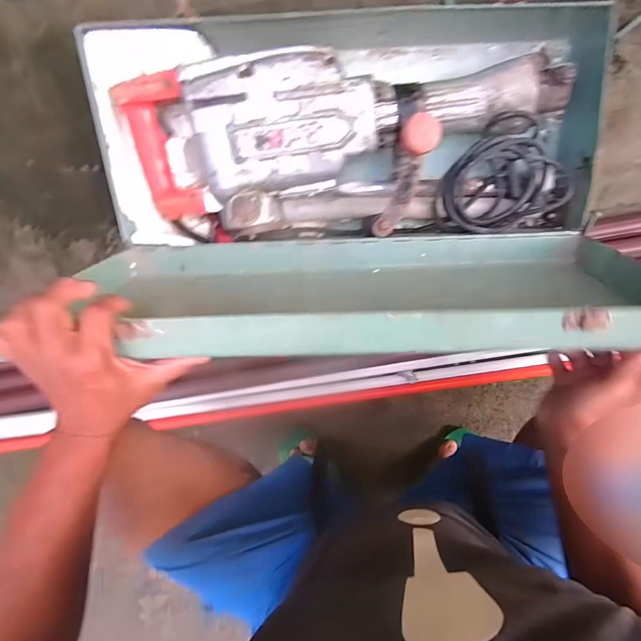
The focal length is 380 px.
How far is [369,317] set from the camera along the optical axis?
13.69 inches

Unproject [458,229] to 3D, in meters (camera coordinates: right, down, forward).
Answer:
(0.229, -0.144, 0.624)

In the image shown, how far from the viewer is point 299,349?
0.36 metres

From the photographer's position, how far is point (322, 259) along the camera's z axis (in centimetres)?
60.8

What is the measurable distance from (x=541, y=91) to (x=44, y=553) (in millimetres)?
797

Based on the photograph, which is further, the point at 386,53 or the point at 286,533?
the point at 386,53

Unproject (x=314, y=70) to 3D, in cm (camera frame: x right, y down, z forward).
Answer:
(-0.3, -31.5, 52.9)

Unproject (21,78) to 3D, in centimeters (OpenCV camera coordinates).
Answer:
(-46.3, -37.3, 69.8)

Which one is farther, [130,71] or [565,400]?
[130,71]

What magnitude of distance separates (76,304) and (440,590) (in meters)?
0.37

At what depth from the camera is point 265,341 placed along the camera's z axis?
362 millimetres

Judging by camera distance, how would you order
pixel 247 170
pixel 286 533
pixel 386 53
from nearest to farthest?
pixel 286 533
pixel 247 170
pixel 386 53

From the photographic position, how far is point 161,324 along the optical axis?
0.37m

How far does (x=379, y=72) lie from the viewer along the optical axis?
2.114ft

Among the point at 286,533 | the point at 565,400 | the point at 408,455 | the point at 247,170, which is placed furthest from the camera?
the point at 408,455

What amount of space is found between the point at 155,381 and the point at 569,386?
0.44 m

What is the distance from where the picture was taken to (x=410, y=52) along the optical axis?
0.64 m

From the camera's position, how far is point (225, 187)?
0.59 m

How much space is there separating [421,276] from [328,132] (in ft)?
0.77

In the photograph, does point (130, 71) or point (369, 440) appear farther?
point (369, 440)

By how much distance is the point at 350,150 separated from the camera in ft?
1.85

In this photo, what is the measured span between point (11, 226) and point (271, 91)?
0.56 meters

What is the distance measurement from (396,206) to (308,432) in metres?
0.46
